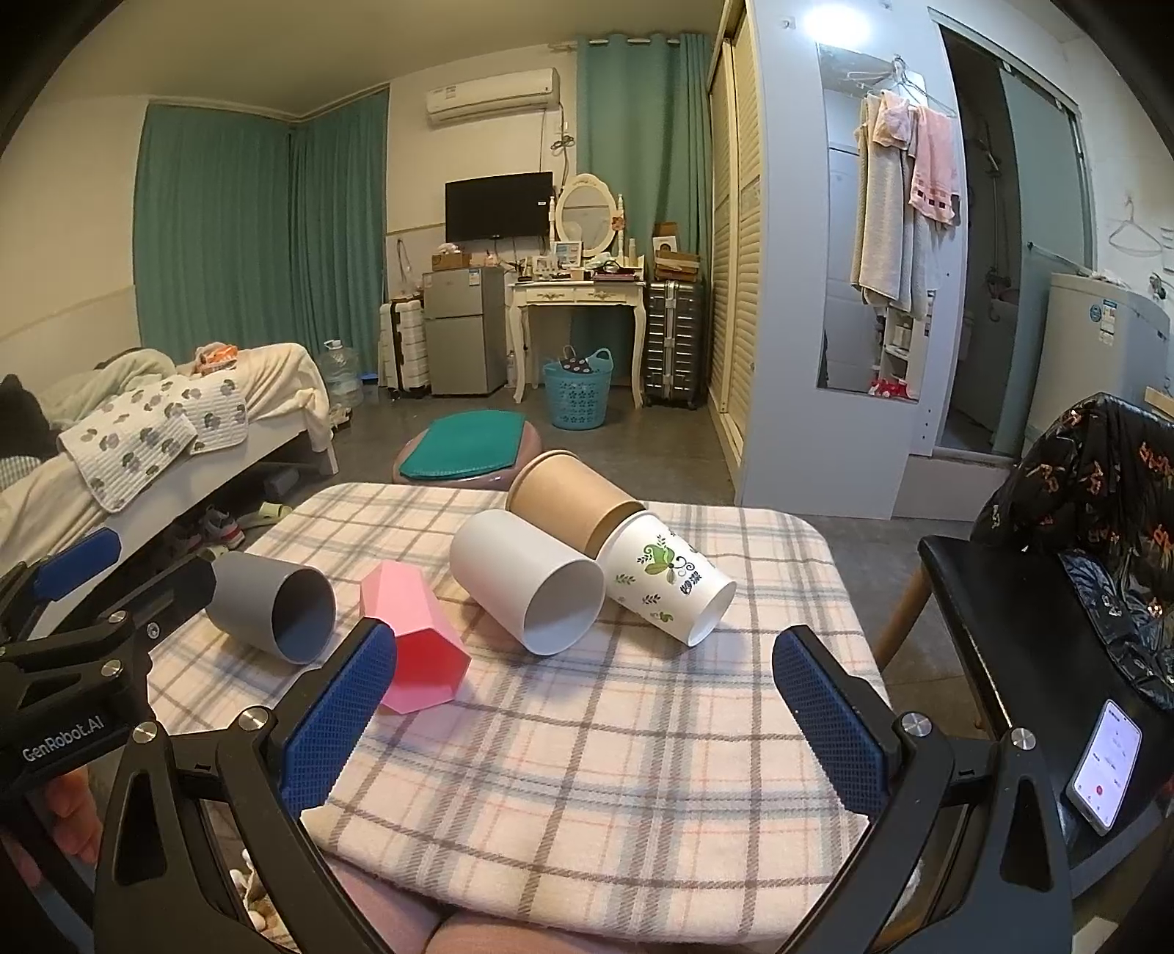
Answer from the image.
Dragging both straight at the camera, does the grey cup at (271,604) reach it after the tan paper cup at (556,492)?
no
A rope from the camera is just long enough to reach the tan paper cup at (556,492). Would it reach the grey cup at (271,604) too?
yes
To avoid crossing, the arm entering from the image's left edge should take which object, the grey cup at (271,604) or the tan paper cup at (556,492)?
the grey cup
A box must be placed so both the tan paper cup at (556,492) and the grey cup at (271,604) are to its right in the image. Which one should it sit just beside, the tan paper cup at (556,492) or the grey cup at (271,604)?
the grey cup
